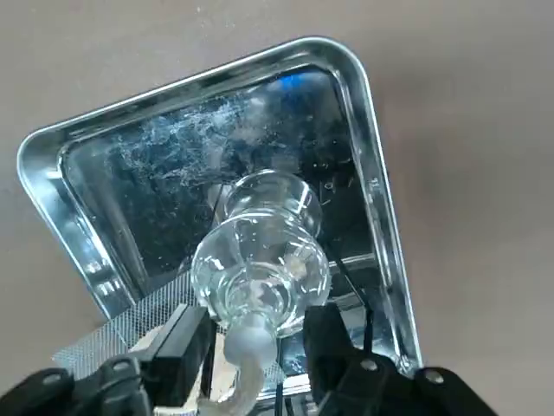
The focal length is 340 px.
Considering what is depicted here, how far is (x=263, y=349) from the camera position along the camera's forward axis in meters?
0.116

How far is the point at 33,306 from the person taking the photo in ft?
0.853

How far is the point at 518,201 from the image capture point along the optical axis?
0.673 ft

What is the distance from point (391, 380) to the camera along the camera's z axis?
0.092m

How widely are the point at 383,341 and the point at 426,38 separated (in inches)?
8.03

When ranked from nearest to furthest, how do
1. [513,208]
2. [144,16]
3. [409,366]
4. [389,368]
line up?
1. [389,368]
2. [144,16]
3. [513,208]
4. [409,366]

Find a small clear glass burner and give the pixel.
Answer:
[260, 264]

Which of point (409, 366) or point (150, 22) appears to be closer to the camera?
point (150, 22)

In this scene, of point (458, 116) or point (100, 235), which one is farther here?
point (100, 235)

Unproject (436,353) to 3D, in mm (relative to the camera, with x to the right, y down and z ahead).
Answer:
(120, 108, 255)

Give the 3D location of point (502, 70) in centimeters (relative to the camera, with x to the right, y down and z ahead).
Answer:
(12.0, -7.6, 17.8)

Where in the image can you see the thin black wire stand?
(370, 329)

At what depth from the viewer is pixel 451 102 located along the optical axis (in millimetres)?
186

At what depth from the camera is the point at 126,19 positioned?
0.179 meters

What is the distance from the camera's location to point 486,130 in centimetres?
19.0

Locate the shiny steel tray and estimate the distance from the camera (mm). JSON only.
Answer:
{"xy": [209, 85], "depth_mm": 182}

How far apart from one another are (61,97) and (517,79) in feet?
0.850

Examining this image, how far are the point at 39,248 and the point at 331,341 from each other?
230 millimetres

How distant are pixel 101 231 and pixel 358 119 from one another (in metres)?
0.184

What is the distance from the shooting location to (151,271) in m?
0.240
